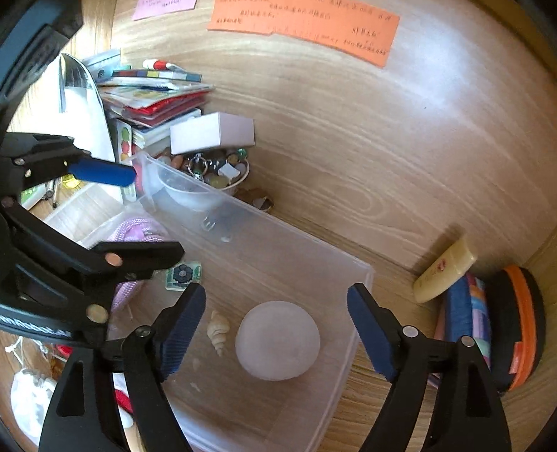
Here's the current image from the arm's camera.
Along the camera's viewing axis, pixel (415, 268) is 10.6 in out.
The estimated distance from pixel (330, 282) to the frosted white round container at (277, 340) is 2.7 in.
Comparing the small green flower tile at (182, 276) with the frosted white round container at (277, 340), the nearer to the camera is the frosted white round container.
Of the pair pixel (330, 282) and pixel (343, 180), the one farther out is pixel (343, 180).
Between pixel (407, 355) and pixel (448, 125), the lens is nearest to pixel (407, 355).
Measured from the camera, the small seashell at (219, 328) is 6.4 in away.
